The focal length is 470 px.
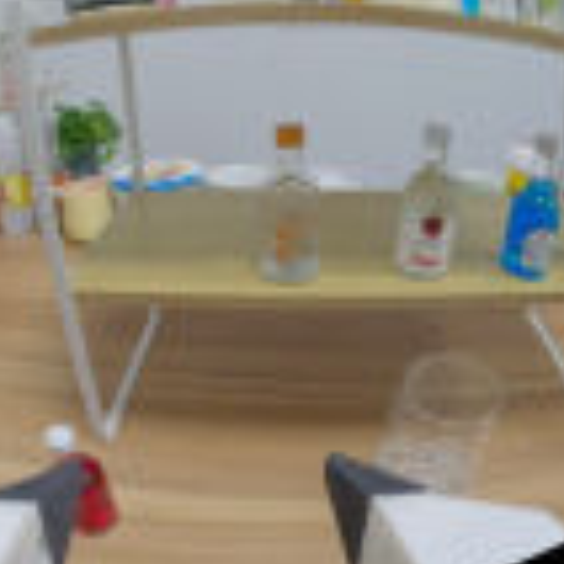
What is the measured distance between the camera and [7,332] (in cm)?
48.8

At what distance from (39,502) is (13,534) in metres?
0.018

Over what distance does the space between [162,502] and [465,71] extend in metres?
2.123

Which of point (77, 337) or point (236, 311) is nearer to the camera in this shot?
point (77, 337)

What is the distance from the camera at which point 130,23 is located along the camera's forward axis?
0.203 meters

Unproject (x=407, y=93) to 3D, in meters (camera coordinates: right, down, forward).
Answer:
(0.590, -0.819, 1.913)

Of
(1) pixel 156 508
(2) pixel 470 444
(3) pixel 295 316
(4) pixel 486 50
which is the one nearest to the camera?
(2) pixel 470 444

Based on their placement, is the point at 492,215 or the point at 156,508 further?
the point at 492,215

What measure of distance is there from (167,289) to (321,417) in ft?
0.654

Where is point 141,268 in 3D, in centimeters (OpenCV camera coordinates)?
(-9.7, -0.9, 31.2)

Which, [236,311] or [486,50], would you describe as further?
[486,50]

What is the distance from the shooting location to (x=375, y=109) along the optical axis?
1.951m

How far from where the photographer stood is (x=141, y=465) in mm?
350

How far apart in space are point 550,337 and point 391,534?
0.516m

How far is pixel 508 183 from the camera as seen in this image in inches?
28.48

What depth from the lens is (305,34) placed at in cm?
178.6

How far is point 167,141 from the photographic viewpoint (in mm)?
2000

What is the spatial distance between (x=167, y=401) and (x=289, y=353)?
0.451ft

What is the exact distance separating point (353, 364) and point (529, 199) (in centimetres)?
25.3

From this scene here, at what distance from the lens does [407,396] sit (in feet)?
0.793

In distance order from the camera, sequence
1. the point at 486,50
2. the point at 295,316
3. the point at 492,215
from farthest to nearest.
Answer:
the point at 486,50 → the point at 295,316 → the point at 492,215

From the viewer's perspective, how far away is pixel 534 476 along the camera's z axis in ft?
1.091

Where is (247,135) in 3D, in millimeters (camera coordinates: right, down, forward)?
(-141, -650, 2002)
